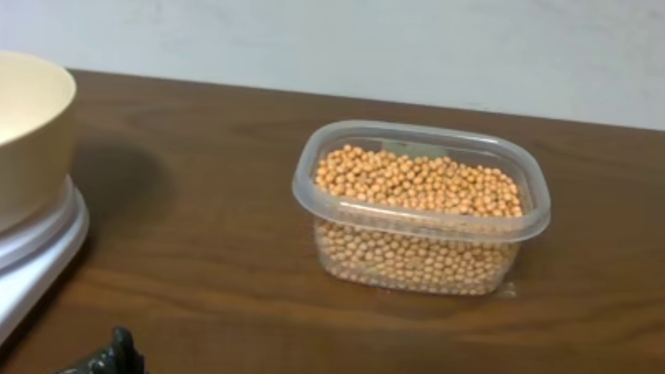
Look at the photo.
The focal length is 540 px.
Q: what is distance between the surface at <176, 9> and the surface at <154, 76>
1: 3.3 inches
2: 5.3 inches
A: 1
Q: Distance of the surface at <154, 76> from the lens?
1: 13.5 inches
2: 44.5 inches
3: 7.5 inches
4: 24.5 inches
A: 4
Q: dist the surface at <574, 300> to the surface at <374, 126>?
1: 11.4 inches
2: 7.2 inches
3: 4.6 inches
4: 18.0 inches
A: 2
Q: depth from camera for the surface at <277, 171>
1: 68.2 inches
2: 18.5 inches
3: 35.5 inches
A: 2
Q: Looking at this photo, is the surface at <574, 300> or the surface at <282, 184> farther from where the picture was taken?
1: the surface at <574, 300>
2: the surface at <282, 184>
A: 2
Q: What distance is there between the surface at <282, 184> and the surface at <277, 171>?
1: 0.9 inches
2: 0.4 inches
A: 1
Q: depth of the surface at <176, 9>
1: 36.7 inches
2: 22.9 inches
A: 2
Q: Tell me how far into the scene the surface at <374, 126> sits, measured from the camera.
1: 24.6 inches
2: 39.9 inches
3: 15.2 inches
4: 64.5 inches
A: 3
